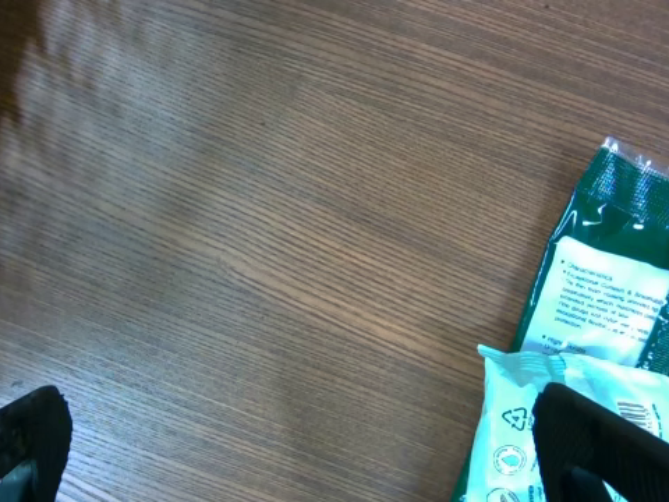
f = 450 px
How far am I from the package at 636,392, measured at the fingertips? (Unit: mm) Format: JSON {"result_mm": 165}
